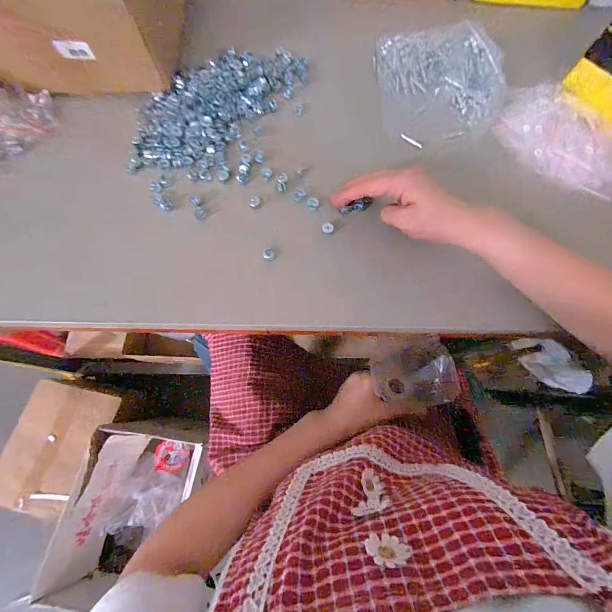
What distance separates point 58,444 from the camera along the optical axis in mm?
790

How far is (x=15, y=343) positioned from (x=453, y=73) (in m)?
1.253

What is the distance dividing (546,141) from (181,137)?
1.659 feet

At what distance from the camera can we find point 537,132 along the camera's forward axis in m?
0.421

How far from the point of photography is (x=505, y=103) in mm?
442

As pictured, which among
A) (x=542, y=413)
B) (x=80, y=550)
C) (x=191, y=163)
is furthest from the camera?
(x=80, y=550)

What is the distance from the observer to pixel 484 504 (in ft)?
0.673

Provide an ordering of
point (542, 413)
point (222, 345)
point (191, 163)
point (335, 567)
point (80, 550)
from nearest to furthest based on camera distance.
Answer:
point (335, 567)
point (542, 413)
point (191, 163)
point (222, 345)
point (80, 550)

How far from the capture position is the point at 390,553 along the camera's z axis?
0.187 meters

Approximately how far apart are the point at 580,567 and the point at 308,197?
15.25 inches

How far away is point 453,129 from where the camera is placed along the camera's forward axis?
1.431ft

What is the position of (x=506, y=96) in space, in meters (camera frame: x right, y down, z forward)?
(0.303, -0.316, 0.446)

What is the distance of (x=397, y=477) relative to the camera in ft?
0.927

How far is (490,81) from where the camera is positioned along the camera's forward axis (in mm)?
450

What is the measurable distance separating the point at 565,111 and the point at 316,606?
62.8 cm

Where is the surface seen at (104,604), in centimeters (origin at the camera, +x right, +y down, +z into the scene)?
(-16.0, 23.7, 23.4)

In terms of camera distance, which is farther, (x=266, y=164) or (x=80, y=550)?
(x=80, y=550)

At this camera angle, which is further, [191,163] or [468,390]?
[191,163]

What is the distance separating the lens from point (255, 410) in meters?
0.468

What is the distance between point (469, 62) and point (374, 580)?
0.643 m

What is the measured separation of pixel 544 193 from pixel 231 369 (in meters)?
0.549

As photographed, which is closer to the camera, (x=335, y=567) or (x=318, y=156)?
(x=335, y=567)

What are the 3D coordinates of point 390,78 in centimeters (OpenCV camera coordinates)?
(13.0, -35.0, 45.3)
